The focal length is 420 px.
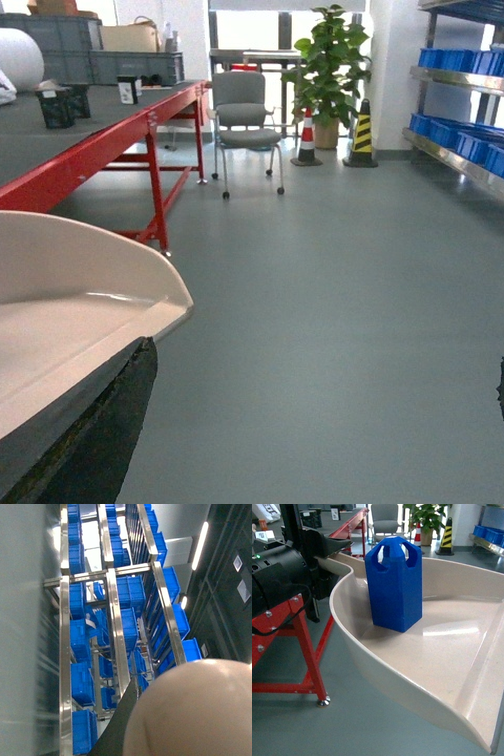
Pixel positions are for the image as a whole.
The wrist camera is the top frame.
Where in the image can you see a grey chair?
[246,117]

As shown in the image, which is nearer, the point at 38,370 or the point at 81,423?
the point at 81,423

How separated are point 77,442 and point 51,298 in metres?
0.245

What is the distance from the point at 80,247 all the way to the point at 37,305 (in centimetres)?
4.8

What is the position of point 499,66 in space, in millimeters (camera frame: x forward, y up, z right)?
(2522, 1176, 1561)

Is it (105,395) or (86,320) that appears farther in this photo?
(86,320)

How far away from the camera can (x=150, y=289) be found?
0.270m

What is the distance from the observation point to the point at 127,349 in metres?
0.092

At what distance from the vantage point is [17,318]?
277 millimetres

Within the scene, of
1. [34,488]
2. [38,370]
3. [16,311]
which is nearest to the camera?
[34,488]

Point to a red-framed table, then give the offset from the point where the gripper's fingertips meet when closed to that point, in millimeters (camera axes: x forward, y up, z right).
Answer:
[104,146], offset (1448, 401, -539)

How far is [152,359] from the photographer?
10.2 centimetres

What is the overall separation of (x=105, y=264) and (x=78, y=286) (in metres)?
0.028

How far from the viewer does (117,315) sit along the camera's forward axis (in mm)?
268

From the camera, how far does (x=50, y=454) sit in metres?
0.066

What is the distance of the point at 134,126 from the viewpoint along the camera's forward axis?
6.124 feet

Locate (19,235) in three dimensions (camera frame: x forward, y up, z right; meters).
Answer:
(0.287, 0.010, -0.151)

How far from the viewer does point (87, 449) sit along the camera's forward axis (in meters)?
0.073

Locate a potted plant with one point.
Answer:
[330, 62]
